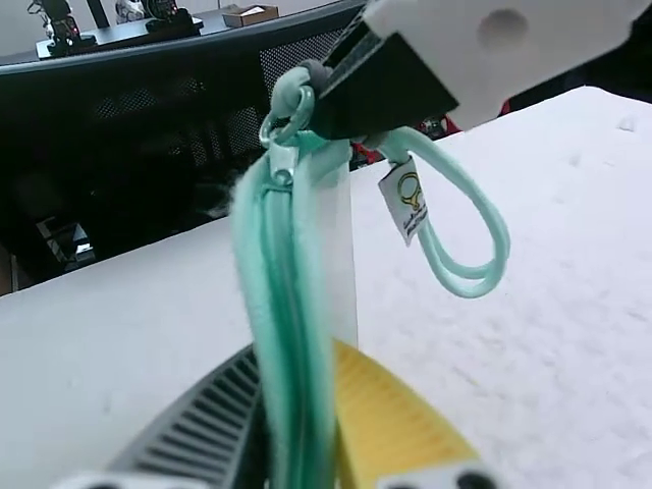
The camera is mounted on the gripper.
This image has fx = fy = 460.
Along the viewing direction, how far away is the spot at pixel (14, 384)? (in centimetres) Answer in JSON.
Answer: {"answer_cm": 36.9}
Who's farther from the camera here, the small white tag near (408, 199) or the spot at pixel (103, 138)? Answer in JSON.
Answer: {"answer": "spot at pixel (103, 138)"}
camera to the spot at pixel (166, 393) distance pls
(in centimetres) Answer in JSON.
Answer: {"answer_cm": 34.3}
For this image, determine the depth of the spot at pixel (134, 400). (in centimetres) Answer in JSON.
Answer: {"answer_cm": 34.1}
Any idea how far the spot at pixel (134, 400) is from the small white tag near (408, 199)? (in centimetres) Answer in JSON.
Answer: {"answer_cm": 26.0}
